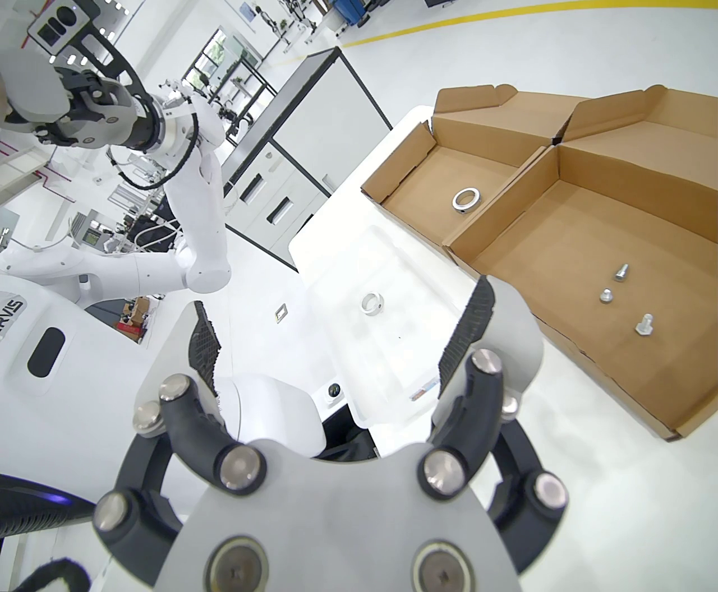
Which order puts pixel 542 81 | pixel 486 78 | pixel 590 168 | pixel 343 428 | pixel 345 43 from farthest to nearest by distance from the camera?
pixel 345 43, pixel 486 78, pixel 542 81, pixel 343 428, pixel 590 168

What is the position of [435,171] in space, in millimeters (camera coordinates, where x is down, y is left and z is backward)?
(-263, -207, -602)

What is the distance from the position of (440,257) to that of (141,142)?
18.34 inches

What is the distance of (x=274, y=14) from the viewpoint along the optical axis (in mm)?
4586

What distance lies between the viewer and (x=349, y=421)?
864mm

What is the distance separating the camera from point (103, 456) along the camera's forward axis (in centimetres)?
30.5

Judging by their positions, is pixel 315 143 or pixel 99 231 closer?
pixel 315 143

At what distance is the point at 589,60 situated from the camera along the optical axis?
1.205 meters

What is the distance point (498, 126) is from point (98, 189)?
7035mm

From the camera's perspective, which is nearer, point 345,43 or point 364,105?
point 364,105

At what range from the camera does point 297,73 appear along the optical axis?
1.025 metres

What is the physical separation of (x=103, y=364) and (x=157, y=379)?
1.204 ft

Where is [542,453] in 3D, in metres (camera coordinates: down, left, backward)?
(0.186, -0.223, -0.282)

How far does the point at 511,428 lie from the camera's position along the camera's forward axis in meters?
0.075

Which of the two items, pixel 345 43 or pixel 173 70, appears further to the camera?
pixel 173 70

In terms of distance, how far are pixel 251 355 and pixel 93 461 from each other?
6.545 ft

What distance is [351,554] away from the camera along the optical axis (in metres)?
0.045

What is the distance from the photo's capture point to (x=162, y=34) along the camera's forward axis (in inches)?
170.48

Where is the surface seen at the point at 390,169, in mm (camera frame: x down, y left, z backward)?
(-281, -111, -637)

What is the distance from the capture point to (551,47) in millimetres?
1409

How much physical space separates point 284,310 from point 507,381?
2.118 meters

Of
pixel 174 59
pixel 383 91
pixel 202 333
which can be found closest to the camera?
pixel 202 333

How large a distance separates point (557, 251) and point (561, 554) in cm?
35.0
